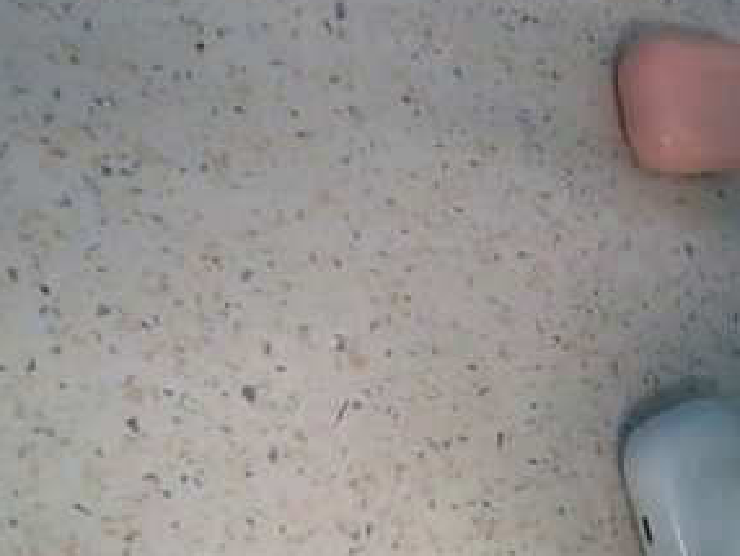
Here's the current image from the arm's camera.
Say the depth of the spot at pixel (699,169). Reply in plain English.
Roughly 31.1 cm.
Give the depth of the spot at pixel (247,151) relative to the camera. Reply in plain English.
It's roughly 25.7 cm from the lens.
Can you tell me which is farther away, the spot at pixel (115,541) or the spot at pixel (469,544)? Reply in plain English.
The spot at pixel (469,544) lies farther out.
